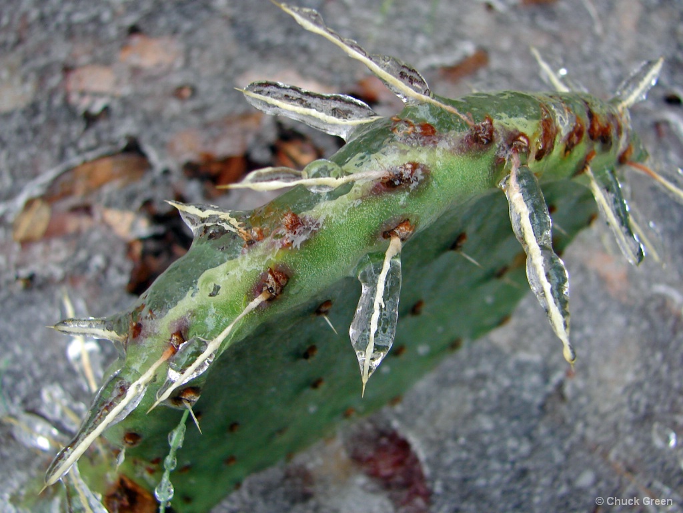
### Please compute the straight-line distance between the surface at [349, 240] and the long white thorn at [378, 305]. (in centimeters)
1.2 centimeters

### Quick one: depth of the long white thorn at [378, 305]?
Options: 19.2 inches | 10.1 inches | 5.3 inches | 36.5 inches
5.3 inches

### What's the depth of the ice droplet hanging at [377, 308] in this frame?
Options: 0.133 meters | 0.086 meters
0.133 meters

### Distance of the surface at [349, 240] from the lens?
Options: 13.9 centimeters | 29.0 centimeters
13.9 centimeters

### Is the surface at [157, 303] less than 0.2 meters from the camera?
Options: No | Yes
Yes

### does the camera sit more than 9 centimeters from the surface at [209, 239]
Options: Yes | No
Yes

